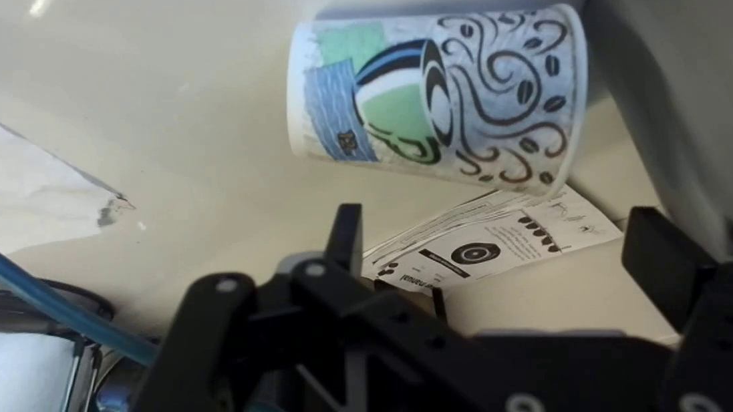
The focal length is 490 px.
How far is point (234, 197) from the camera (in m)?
0.35
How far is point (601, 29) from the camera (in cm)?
22.7
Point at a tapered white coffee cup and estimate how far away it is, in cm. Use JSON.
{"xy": [431, 99], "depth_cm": 19.7}
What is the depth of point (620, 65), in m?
0.22
